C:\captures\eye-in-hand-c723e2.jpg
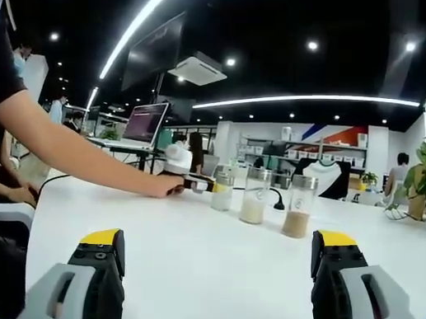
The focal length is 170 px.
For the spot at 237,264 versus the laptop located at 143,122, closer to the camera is the spot at 237,264.
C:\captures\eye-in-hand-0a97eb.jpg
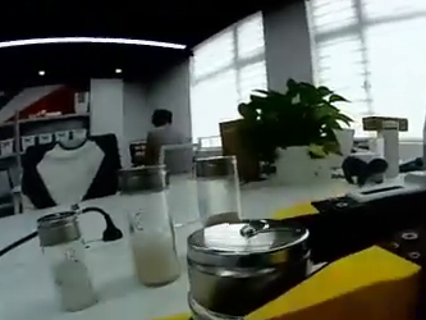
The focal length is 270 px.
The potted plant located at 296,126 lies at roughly 0.86 m from the camera.
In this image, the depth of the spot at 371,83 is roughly 2.06 m.
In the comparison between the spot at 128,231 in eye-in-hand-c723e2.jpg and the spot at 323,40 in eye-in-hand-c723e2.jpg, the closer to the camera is the spot at 128,231 in eye-in-hand-c723e2.jpg.
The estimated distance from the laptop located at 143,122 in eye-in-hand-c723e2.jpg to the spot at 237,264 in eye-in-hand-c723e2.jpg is 0.88 m.
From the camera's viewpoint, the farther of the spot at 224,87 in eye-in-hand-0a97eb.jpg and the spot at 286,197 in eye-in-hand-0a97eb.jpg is the spot at 224,87 in eye-in-hand-0a97eb.jpg.
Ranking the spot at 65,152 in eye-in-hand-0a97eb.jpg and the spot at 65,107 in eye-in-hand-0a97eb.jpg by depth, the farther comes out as the spot at 65,107 in eye-in-hand-0a97eb.jpg.
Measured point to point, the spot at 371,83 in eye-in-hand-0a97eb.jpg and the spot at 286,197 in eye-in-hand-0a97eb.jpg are 2.04 m apart.
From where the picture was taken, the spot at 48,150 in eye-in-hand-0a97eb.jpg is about 1.02 m away.
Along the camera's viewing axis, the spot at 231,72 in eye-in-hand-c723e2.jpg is 3.68 m out.
